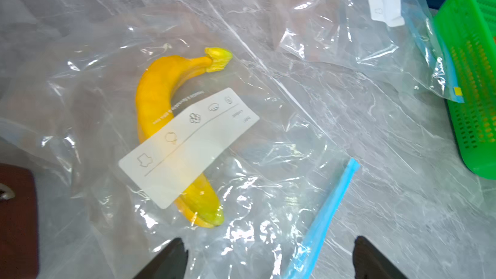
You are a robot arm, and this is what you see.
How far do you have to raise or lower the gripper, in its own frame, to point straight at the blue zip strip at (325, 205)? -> It's 10.5 cm down in the gripper's frame.
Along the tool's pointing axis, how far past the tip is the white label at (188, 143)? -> 9.9 cm.
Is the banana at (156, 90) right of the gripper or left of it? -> Left, judging by the image.
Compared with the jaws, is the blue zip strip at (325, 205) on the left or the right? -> Right, as far as I can tell.
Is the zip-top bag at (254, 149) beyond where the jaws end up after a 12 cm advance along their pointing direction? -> yes
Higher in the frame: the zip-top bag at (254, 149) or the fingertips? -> In the frame, the zip-top bag at (254, 149) appears higher than the fingertips.
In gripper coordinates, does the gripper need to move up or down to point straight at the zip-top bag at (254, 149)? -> Move the gripper down.
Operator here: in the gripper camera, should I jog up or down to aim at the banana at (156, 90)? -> Nudge it up.
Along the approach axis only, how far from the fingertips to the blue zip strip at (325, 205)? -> About 12.8 cm along the axis.
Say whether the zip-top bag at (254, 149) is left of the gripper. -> yes
